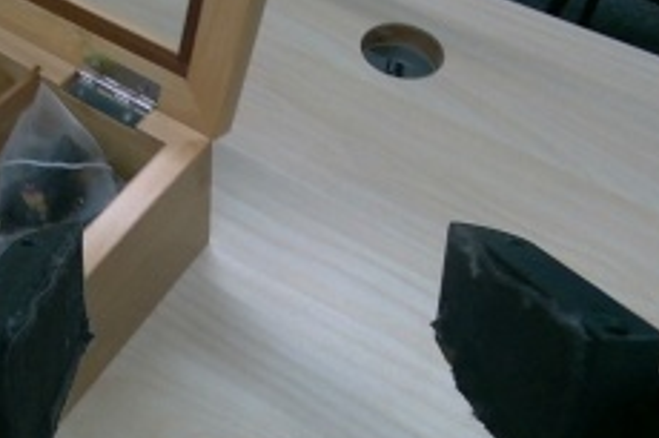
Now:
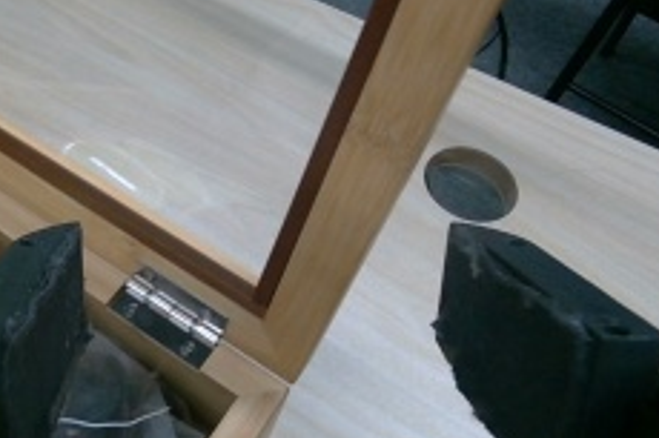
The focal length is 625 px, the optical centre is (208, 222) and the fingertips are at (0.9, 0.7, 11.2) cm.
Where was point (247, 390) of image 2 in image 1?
[174, 140]
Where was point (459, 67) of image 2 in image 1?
out of view
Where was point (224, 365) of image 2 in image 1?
[157, 125]
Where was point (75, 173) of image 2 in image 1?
out of view
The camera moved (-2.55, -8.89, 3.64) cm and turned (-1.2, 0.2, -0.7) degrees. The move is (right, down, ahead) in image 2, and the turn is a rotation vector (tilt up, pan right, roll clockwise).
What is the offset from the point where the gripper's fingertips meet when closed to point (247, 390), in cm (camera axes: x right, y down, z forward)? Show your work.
Match in image 1: (174, 140)
Lens distortion: small
Corrected for the turn = (174, 140) rotated by (1.2, -0.2, 0.7) degrees = (173, 126)
Shift in y = 126 - 390 = -264 px
Pixels from centre = 126 - 222 = -96 px
Depth = (focal length * move down - pixels from centre * move ahead) / shift = (625 * (-8.89) - (-96) * 3.64) / (-264) = (-5556.25 - (-349.44)) / (-264) = -5206.81 / (-264) = 19.7 cm
Right of the camera = (x - centre x) * depth / focal length = (247 - 208) * 19.7 / 625 = 1.2 cm
Down from the camera = (y - centre y) * depth / focal length = (390 - 222) * 19.7 / 625 = 5.3 cm
Offset = (right, down, depth) - fingertips = (1.2, 5.3, 19.7) - (0.9, 0.7, 11.2) = (0.3, 4.6, 8.5) cm
If I closed now, would that point be between the fingertips? no
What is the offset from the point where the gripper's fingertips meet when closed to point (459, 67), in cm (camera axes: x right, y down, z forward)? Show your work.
Match in image 1: out of view, so can't triangulate
Estimated depth ~ 13.0 cm
Right of the camera = (x - centre x) * depth / focal length = (459 - 208) * 13.0 / 625 = 5.2 cm
Down from the camera = (y - centre y) * depth / focal length = (67 - 222) * 13.0 / 625 = -3.2 cm
Offset = (right, down, depth) - fingertips = (5.2, -3.2, 13.0) - (0.9, 0.7, 11.2) = (4.3, -3.9, 1.8) cm
If I closed now, would that point be between the fingertips? no
